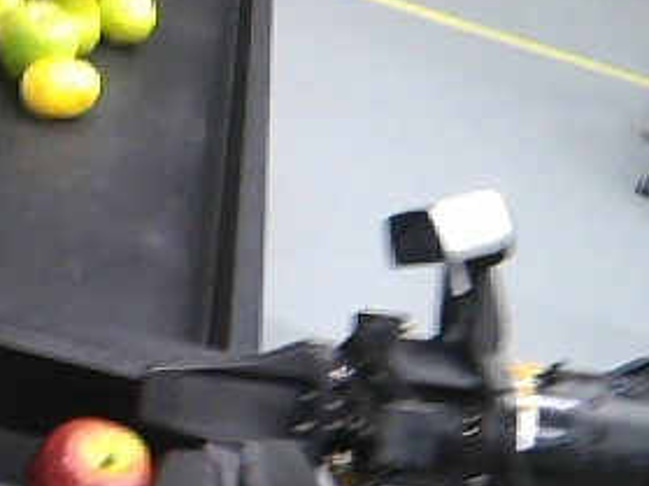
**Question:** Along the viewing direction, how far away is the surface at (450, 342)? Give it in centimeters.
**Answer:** Looks like 48.3 cm.

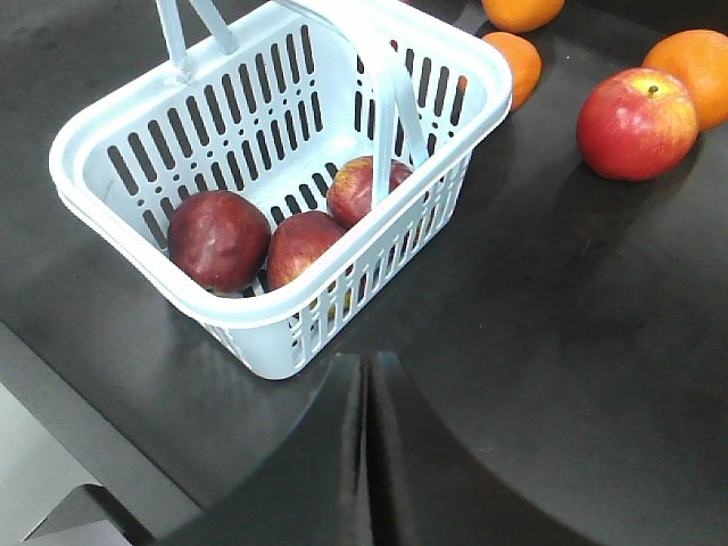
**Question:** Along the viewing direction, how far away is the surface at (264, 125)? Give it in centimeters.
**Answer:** Looks like 46.1 cm.

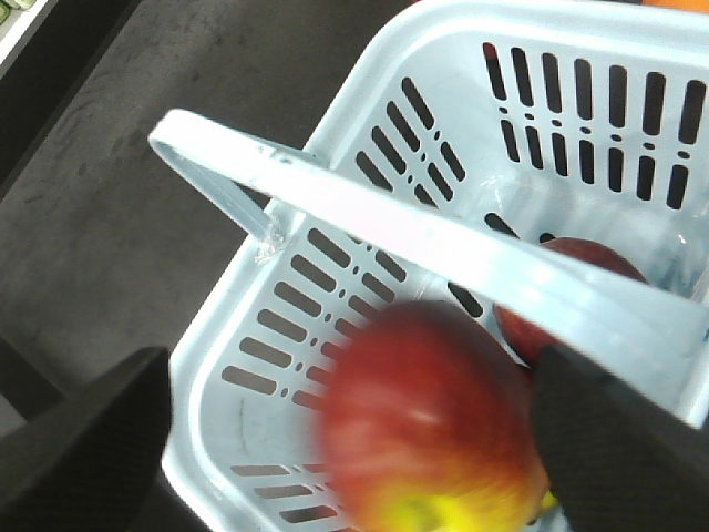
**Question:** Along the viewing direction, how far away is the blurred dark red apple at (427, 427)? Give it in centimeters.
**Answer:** Looks like 17.6 cm.

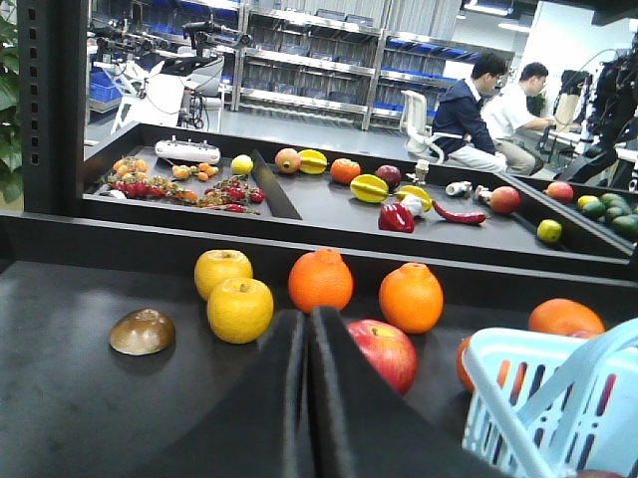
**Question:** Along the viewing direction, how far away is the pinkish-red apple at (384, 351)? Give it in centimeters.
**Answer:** Looks like 52.1 cm.

